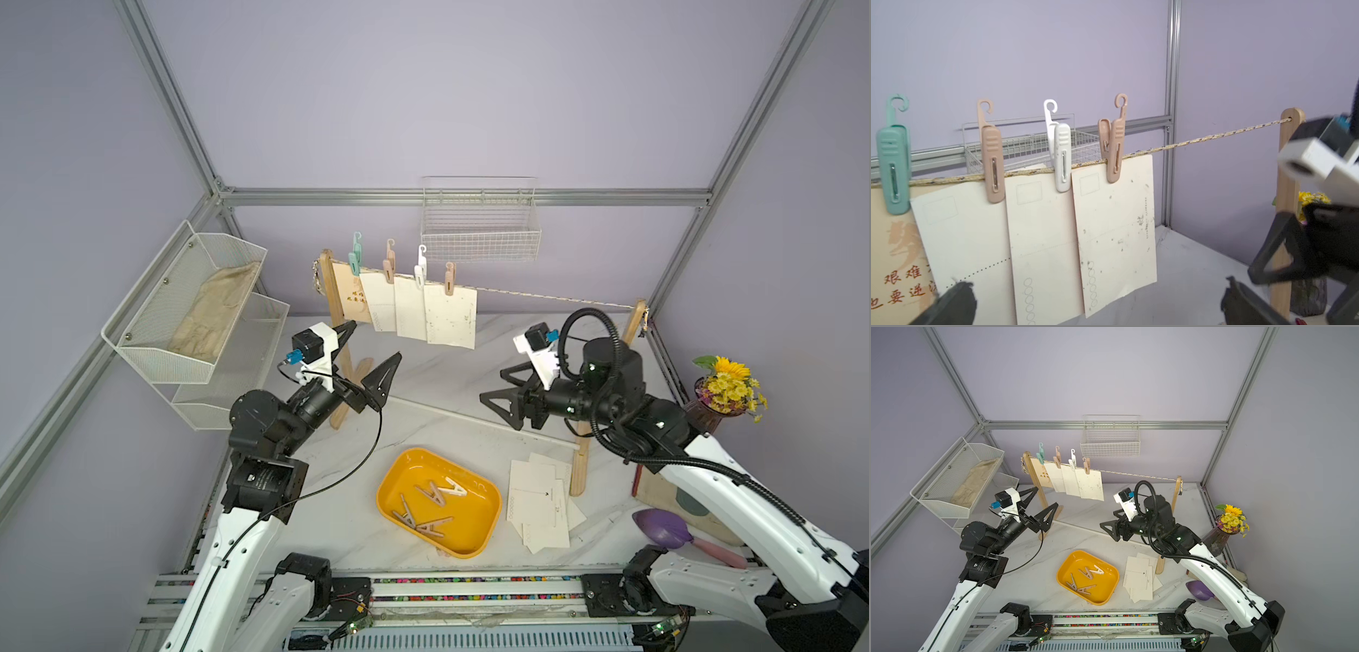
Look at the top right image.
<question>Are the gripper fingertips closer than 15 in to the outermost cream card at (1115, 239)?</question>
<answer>yes</answer>
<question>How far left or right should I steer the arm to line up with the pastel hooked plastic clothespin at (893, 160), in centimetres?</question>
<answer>left by 13.1 cm</answer>
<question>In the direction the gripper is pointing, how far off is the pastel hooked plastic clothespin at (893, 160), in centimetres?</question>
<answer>7.7 cm</answer>
